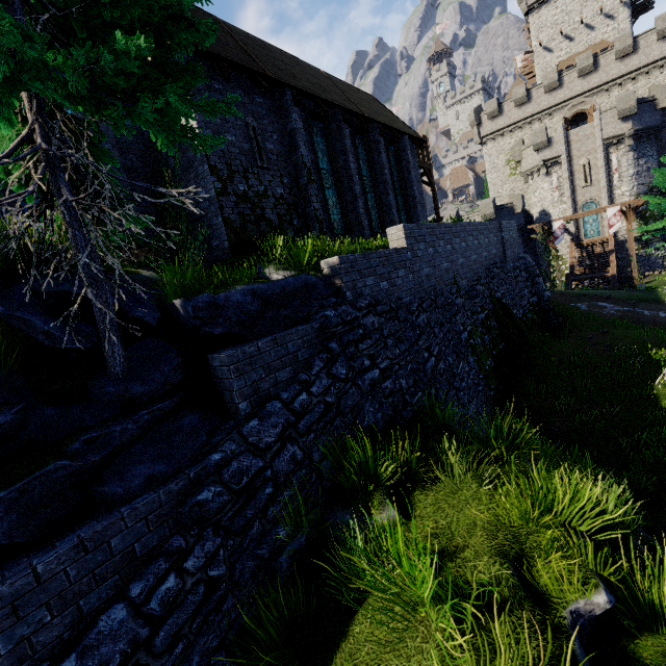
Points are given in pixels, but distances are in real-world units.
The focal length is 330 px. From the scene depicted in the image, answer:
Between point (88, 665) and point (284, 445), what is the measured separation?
278 centimetres

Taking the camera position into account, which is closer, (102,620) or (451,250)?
(102,620)

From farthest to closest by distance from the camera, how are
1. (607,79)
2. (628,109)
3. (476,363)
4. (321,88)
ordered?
(607,79), (628,109), (321,88), (476,363)

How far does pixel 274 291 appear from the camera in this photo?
232 inches

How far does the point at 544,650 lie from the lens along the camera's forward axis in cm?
266

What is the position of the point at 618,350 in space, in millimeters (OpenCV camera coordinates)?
(12016, 722, 14008)

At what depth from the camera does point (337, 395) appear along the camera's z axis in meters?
5.80

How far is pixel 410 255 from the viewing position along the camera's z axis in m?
9.07

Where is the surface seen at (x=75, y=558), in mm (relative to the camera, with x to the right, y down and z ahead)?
(-2535, 2217, 3277)

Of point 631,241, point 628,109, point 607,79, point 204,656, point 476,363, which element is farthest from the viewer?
point 607,79

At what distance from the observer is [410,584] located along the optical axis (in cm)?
336

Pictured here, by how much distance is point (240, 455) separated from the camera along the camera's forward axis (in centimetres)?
456

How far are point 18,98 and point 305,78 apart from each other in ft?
42.6

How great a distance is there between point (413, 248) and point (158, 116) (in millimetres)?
6978

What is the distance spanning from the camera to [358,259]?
7234mm

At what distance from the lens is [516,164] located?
4078 centimetres

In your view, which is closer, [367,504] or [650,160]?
[367,504]

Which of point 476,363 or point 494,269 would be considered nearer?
point 476,363

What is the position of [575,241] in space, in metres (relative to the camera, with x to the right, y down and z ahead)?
(26.25, -9.84, 35.97)

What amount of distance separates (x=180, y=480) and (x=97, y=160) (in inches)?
204

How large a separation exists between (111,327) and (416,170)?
66.9ft

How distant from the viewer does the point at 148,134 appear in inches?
445

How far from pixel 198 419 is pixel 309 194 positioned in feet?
33.0
